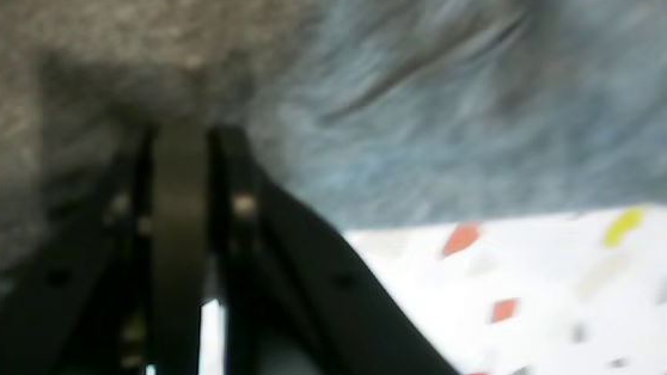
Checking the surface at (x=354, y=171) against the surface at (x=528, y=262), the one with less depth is the surface at (x=354, y=171).
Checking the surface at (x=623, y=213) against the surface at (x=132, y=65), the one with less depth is the surface at (x=132, y=65).
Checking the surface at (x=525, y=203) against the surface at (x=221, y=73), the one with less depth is the surface at (x=221, y=73).
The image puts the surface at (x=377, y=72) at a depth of 141 mm.
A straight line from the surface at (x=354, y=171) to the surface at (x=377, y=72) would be 23 mm long.
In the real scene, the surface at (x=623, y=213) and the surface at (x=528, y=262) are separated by 27 mm, point to point.
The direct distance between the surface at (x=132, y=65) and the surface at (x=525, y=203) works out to 100 mm.
